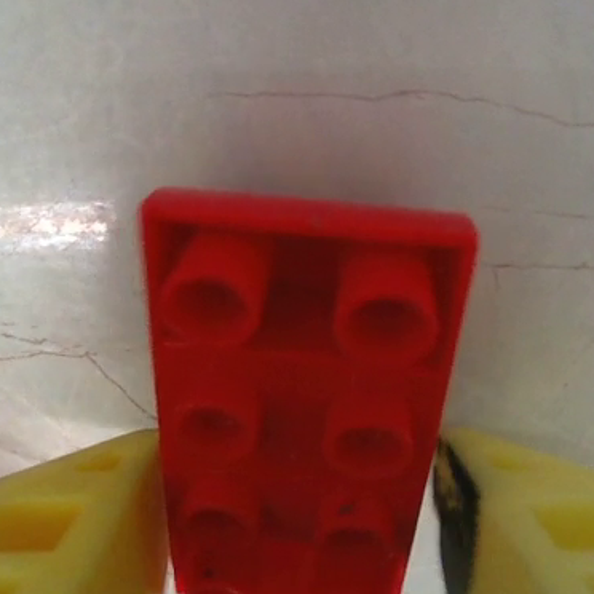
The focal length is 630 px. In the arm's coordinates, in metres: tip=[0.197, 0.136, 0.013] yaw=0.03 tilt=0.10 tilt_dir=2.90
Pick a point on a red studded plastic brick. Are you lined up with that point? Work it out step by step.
Red studded plastic brick: at (305, 352)
Spot straight below the gripper: (304, 462)
Error right in the picture ≈ 0.001 m
Error up in the picture ≈ 0.029 m
Picture right, in the arm's axes = (cos(yaw), sin(yaw)) = (cos(0.03), sin(0.03)) = (1.000, 0.030)
Picture up, in the arm's axes = (-sin(yaw), cos(yaw)) = (-0.030, 1.000)
Move = error right * picture right + error up * picture up = 0.001 * (1.000, 0.030) + 0.029 * (-0.030, 1.000) = (0.000, 0.029) m
New position = tip + move = (0.197, 0.136) + (0.000, 0.029) = (0.197, 0.165) m
Length of the move = sqrt(0.000^2 + 0.029^2) = 0.029 m
Lined up (within 0.02 m)? 0.029 >= 0.02, so no
